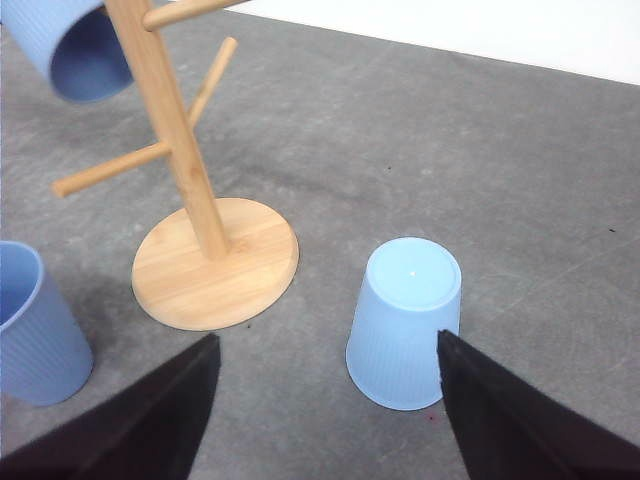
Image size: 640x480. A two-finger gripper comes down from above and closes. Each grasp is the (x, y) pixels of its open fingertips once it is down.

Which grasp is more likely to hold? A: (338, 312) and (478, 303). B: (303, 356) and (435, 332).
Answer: A

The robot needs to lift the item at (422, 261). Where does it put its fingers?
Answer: [[344, 298], [474, 322]]

